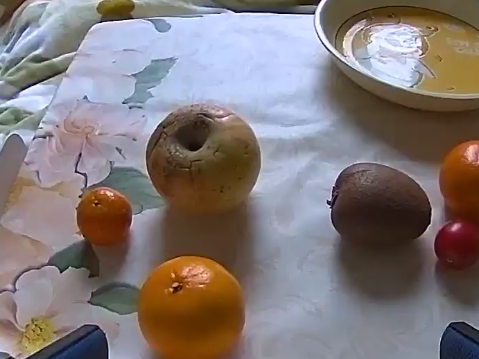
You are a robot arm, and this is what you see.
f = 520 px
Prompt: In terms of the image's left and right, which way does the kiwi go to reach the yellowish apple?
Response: left

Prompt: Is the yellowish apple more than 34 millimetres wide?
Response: Yes

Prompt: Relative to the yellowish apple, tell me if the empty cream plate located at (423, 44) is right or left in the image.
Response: right

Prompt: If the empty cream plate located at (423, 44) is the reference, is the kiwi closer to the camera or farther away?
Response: closer

